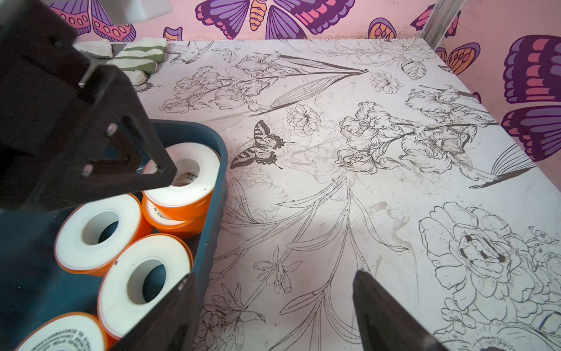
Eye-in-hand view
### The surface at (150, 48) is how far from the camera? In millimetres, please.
393 mm.

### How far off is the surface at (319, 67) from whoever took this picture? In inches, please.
15.1 in.

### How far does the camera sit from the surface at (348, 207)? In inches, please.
8.9 in.

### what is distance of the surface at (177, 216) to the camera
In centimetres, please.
17.6 cm.

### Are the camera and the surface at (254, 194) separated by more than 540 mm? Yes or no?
No.

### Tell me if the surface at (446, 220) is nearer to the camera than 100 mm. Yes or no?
No.

